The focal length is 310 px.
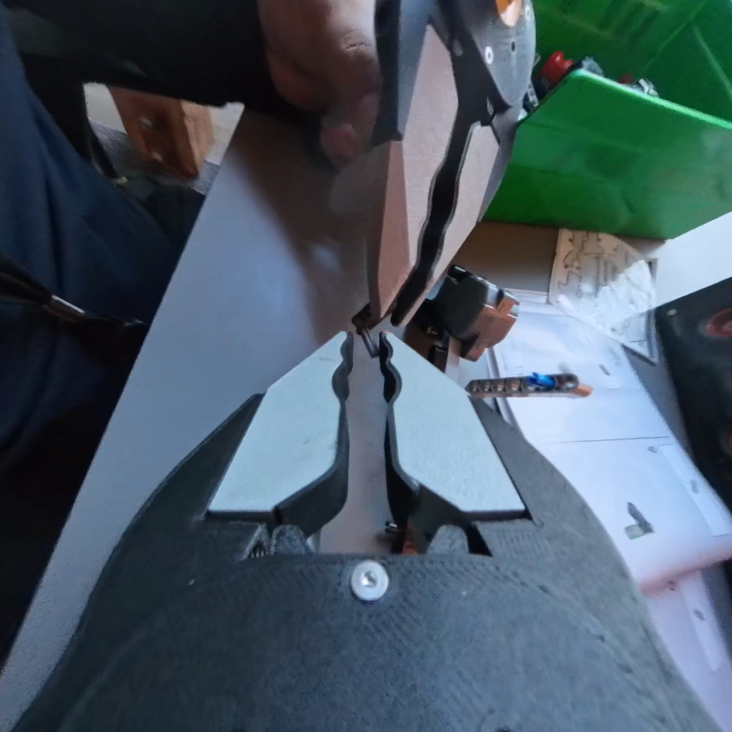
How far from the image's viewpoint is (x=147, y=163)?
96.6cm

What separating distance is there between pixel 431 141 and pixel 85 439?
10.15 inches

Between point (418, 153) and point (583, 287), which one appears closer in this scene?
point (418, 153)

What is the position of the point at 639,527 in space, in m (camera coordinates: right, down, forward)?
(0.147, 0.087, 0.168)

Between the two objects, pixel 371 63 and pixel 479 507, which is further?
pixel 371 63

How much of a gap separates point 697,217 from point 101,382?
0.494 metres

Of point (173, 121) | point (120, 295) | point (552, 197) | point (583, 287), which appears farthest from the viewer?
point (173, 121)

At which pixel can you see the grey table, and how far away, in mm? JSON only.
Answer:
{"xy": [244, 298], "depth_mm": 170}

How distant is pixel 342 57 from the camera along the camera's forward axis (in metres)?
0.137

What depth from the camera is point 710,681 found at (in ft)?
0.602

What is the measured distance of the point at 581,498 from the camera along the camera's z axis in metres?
0.066

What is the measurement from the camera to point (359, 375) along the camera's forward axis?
0.579 feet

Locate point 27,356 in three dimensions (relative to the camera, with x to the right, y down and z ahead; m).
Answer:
(-0.171, -0.005, 0.160)

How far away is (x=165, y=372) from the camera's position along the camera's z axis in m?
0.147

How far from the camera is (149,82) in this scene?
28.7cm

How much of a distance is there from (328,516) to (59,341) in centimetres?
19.2

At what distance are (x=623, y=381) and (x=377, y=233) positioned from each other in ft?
0.731

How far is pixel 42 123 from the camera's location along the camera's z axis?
0.180 meters
